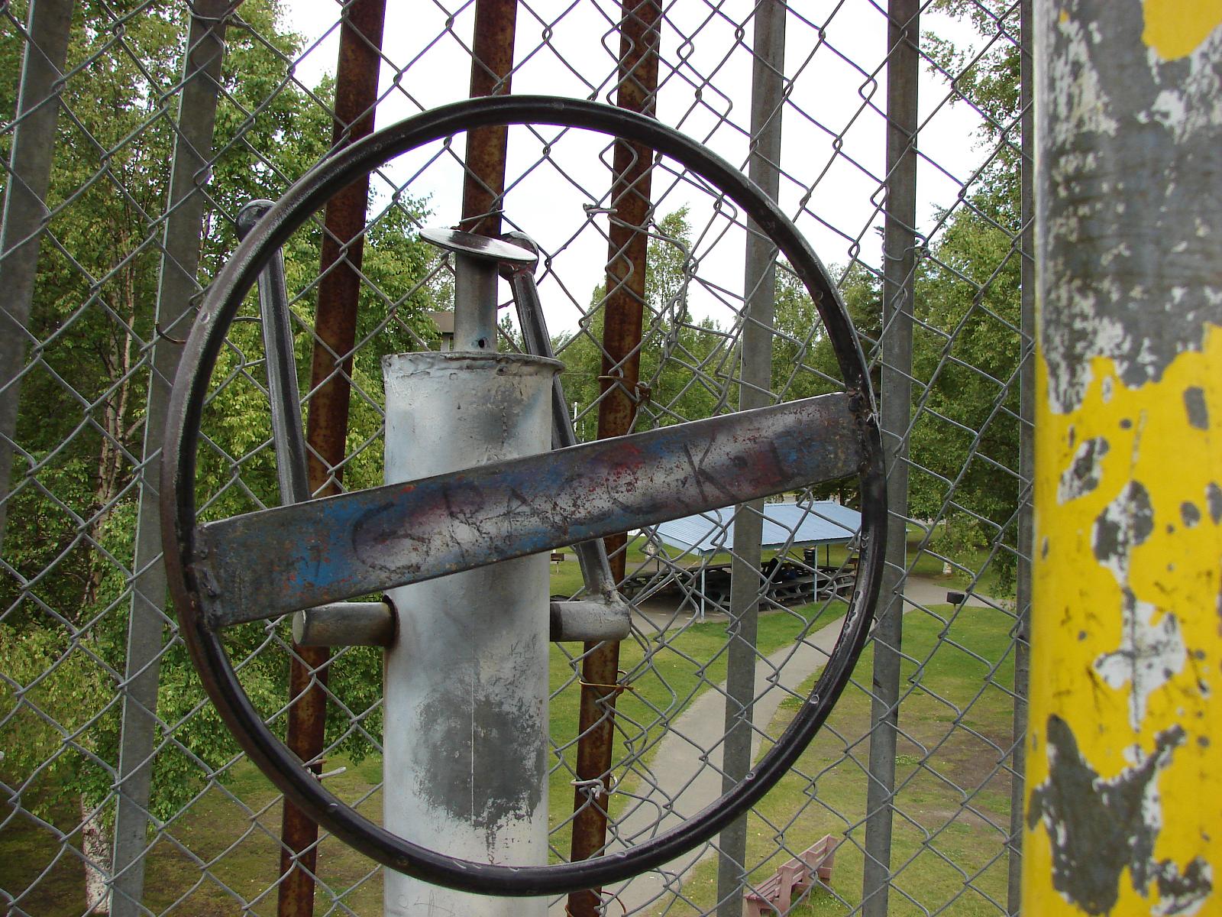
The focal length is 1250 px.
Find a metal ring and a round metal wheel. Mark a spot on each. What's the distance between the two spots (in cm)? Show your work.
Metal ring: pixel (186, 505), depth ~ 63.0 cm
Round metal wheel: pixel (376, 519), depth ~ 66.1 cm
Difference across the image ~ 9.0 cm
Depth difference = 66.1 - 63.0 = 3.1 cm
Distance = sqrt(difference across the image**2 + depth difference**2) = sqrt(9.0**2 + 3.1**2) = 9.5 cm
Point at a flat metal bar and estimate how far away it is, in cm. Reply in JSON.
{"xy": [513, 507], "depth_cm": 67.7}
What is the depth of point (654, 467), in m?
0.705
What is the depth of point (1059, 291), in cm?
47.0
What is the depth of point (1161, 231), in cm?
44.8
